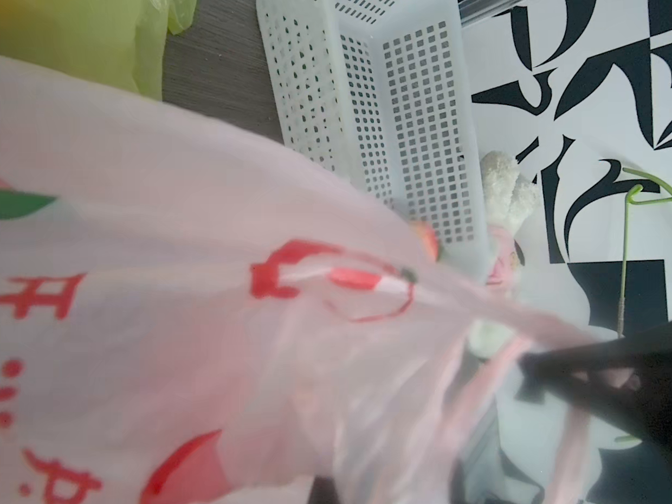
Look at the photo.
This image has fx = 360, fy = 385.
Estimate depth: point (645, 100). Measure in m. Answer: The depth of point (645, 100) is 0.579 m.
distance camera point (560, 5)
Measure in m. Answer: The camera depth at point (560, 5) is 0.641 m.
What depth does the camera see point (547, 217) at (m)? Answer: Point (547, 217) is at a depth of 0.680 m.
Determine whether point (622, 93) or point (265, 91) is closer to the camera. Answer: From the camera's viewpoint, the closer of point (622, 93) and point (265, 91) is point (265, 91).
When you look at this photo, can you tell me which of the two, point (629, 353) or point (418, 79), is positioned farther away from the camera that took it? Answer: Ranking point (629, 353) and point (418, 79) by depth, the farther comes out as point (418, 79).
